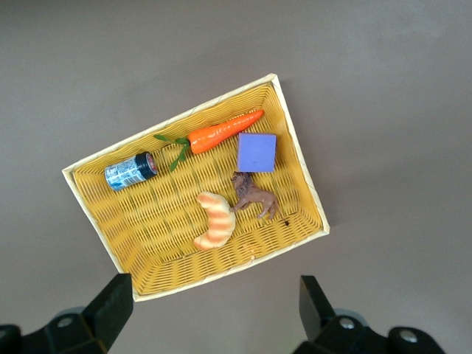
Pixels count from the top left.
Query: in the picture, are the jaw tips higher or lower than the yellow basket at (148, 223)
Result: lower
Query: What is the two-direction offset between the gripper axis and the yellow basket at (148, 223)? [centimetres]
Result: left 16.1 cm / down 7.5 cm
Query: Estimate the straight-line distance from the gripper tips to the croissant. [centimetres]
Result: 36.3 cm
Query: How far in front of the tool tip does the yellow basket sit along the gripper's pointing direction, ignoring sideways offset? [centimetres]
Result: 39.3 cm
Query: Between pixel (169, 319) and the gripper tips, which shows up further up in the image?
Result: the gripper tips
